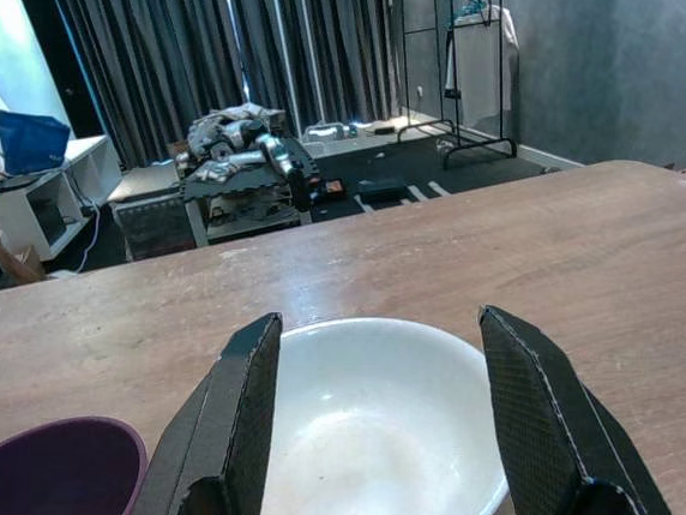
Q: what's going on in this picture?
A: a gripper's two dark fingers are positioned over a white bowl on a wooden table, with a cluttered room and dark curtains behind it.
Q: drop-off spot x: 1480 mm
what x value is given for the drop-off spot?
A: 1480 mm
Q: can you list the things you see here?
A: there's a white bowl, a purple container, two dark gripper fingers, a wood-look table, dark curtains, a black metal rack, a white shelf unit and a blue bag-like item.
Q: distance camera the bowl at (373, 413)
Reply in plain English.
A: The z-distance from the camera to the bowl at (373, 413) is 271 mm.
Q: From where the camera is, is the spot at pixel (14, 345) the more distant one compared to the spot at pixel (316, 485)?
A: Yes
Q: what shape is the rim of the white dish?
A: round
